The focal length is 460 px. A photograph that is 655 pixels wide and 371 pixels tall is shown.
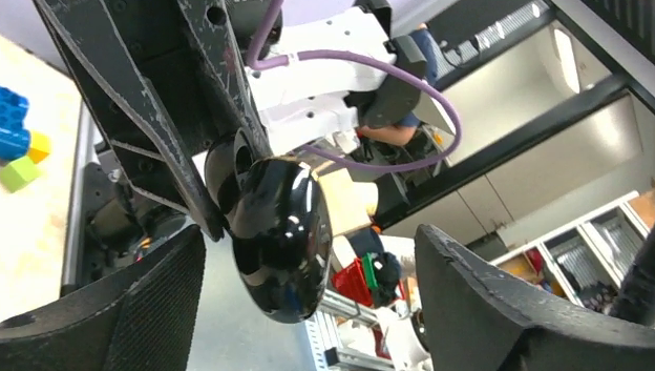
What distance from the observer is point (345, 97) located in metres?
0.46

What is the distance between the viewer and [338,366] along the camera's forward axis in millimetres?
838

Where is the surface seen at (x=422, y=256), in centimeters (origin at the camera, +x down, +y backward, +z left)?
(2.2, -13.9, -2.9)

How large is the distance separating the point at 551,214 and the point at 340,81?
13.445ft

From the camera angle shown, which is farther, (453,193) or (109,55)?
(453,193)

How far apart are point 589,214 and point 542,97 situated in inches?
50.47

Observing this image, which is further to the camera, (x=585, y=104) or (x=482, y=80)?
(x=482, y=80)

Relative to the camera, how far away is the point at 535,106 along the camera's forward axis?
4246 mm

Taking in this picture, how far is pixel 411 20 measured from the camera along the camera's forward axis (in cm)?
77.3

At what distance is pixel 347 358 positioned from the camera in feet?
2.80

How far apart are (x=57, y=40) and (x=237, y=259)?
4.56 inches

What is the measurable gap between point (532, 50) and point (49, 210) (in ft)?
15.92

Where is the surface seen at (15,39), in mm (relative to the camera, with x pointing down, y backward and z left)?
(-201, -599, 430)

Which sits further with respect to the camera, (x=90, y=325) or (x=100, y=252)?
(x=100, y=252)

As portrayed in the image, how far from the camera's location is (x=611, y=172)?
12.723ft

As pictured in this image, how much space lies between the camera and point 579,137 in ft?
12.97

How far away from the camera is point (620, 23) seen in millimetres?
3958
